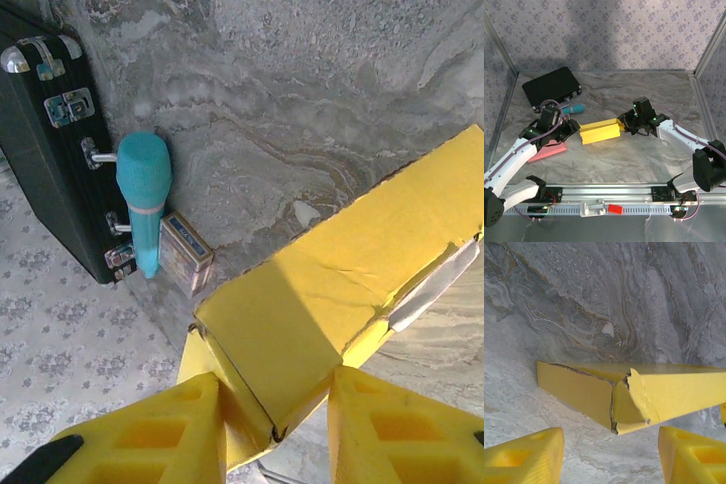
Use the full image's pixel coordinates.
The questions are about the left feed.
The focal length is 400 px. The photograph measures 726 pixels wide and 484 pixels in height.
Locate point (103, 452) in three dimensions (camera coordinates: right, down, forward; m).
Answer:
(-0.021, 0.032, 0.062)

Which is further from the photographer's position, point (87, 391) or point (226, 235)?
point (87, 391)

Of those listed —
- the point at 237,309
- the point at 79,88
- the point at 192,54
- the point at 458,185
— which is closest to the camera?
the point at 237,309

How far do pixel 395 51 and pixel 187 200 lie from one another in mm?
241

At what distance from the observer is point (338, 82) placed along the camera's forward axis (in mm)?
181

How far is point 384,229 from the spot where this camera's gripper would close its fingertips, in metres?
0.053

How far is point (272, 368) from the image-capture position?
8.4 cm

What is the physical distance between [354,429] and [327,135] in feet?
0.544

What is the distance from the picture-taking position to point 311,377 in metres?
0.085

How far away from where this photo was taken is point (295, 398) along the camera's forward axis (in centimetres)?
8.3

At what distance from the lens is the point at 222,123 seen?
0.265m

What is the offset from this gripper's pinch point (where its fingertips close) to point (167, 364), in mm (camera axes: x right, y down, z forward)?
(-146, 190, 643)

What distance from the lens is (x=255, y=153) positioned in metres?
0.255

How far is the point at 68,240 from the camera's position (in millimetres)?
521

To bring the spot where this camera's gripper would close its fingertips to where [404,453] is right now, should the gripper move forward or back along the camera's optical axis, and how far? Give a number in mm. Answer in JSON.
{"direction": "back", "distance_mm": 36}

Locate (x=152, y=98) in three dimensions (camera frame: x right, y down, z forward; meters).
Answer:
(-0.070, -0.113, 0.316)

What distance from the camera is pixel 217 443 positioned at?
0.077 meters

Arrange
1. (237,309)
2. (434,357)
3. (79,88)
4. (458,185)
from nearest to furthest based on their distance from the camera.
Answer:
(237,309)
(458,185)
(434,357)
(79,88)

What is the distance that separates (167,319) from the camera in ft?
2.084

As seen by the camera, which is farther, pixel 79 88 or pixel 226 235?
pixel 79 88

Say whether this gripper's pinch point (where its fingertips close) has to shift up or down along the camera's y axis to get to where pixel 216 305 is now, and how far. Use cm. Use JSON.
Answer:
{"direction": "up", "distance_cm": 2.1}

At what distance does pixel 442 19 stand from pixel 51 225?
54.1cm

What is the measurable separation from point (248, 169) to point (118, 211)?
9.69 inches

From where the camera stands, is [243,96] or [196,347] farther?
[243,96]

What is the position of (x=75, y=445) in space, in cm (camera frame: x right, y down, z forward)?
(-2.6, 3.2, 6.4)

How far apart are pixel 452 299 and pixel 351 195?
0.247 ft

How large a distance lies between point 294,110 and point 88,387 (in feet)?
2.083
